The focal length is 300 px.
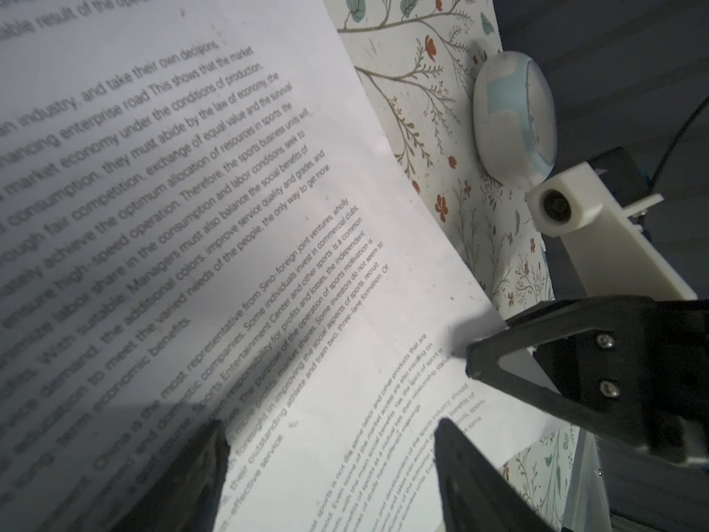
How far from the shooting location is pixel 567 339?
0.188 m

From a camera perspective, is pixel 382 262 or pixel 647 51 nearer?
pixel 382 262

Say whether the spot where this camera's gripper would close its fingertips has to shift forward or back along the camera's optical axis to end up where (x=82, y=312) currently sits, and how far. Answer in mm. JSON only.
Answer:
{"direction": "back", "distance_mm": 24}

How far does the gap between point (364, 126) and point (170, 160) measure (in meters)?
0.098

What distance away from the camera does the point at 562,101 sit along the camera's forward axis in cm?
37.7

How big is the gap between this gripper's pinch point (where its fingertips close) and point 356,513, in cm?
6.8

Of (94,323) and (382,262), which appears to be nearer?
(94,323)

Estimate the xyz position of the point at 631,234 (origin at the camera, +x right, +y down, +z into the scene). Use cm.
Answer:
(14.1, -1.5, 16.6)

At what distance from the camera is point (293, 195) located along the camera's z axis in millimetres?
120

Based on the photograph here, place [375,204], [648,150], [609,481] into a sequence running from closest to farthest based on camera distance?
[375,204] < [648,150] < [609,481]

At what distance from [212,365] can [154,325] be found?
22mm

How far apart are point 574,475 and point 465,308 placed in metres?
0.392

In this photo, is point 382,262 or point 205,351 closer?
point 205,351

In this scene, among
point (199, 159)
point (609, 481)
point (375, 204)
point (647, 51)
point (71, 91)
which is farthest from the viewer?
point (609, 481)

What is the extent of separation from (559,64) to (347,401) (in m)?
0.430

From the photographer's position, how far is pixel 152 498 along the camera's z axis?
0.061 meters

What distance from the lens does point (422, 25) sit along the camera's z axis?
0.681 ft

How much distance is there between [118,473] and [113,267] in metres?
0.051

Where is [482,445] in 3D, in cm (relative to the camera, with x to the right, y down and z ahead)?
(8.0, 10.7, 19.7)

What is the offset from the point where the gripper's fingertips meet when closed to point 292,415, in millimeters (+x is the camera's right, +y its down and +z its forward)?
(-15, 3, 20)

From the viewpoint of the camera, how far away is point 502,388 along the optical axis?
0.161 meters

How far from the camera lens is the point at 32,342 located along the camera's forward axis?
0.208 feet

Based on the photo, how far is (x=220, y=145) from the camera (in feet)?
0.325

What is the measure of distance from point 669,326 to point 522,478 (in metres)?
0.202

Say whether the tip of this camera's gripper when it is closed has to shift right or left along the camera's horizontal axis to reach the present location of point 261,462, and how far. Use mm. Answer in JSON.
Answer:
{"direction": "left", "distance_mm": 24}

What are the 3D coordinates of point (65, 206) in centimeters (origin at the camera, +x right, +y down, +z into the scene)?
(-7.3, -1.4, 6.9)

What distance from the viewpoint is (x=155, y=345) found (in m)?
0.082
